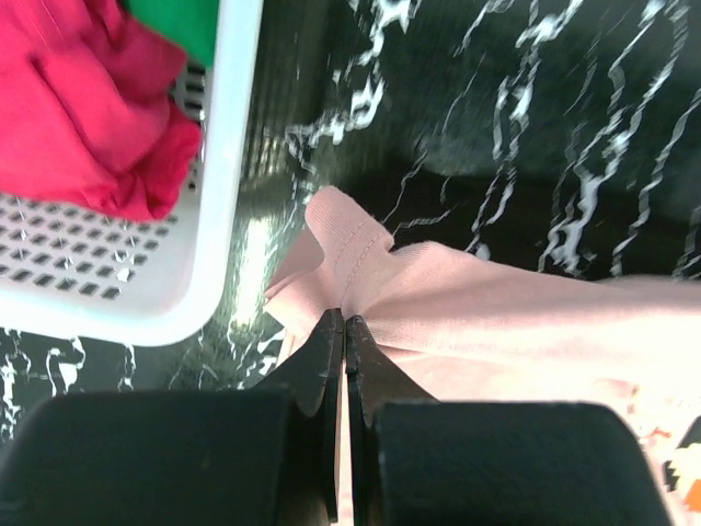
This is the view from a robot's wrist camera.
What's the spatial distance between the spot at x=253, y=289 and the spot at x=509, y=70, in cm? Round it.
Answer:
21 centimeters.
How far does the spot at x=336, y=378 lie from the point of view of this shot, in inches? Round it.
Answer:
3 inches.
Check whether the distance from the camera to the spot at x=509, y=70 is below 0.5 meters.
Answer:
Yes.
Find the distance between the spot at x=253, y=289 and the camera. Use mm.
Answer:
297 millimeters.
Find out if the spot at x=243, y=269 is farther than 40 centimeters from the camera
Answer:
No.
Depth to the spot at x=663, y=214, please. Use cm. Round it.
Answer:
27 centimeters.
